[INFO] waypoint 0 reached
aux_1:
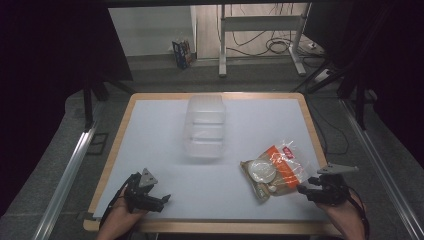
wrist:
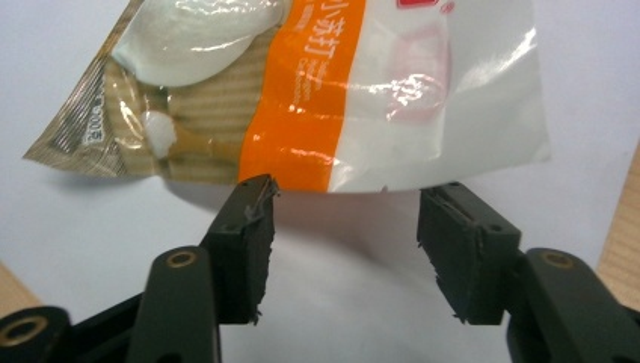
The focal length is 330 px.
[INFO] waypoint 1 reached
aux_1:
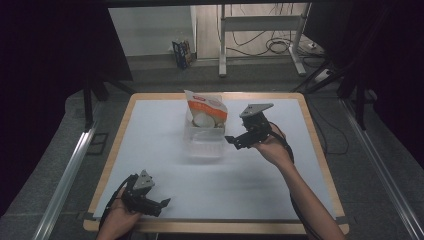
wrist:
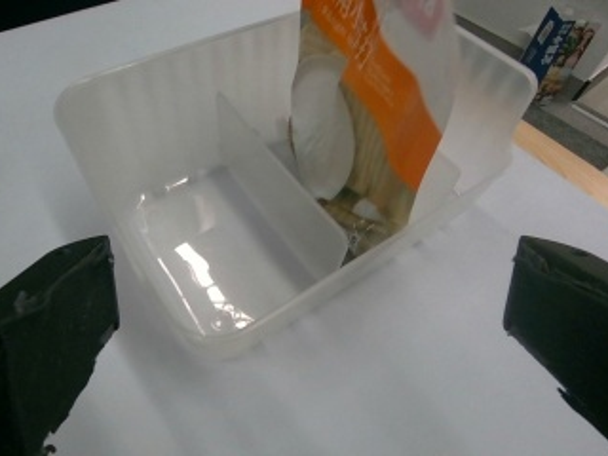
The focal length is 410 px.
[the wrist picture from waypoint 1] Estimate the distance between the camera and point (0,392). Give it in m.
0.055m
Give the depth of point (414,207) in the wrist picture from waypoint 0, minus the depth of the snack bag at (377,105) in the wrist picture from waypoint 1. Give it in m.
-0.037m
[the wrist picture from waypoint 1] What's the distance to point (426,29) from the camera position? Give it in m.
0.138m
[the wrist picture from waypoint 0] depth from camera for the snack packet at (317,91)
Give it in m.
0.125m
